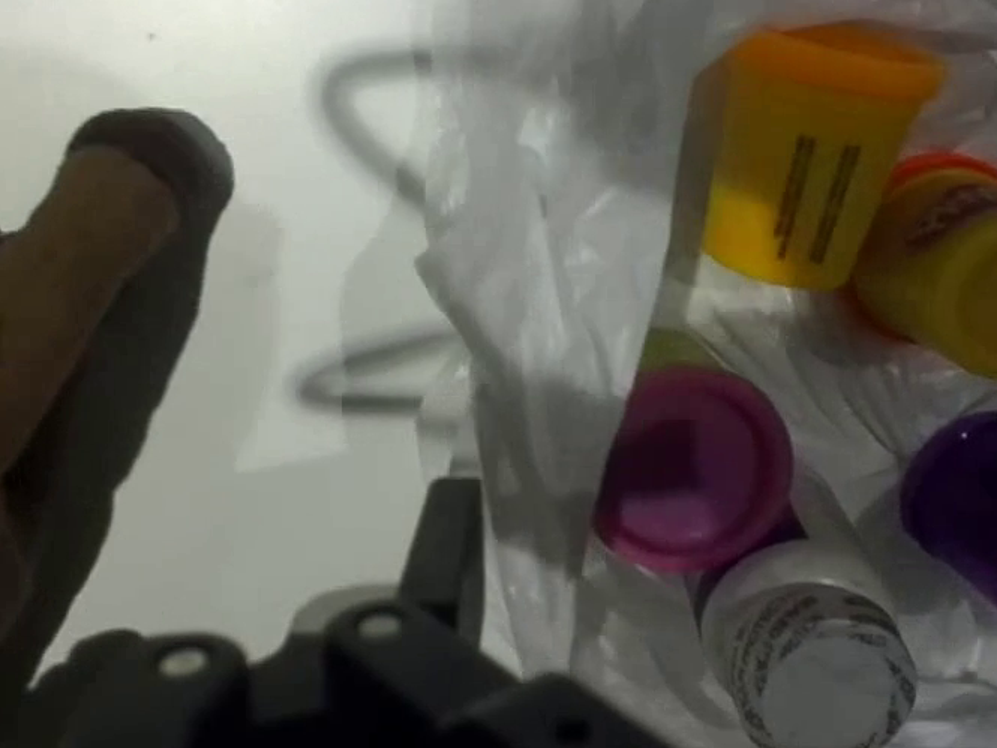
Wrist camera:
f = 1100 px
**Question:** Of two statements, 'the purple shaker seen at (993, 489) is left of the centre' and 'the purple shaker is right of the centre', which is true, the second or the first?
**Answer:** the second

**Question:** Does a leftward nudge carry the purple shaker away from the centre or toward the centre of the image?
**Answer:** toward the centre

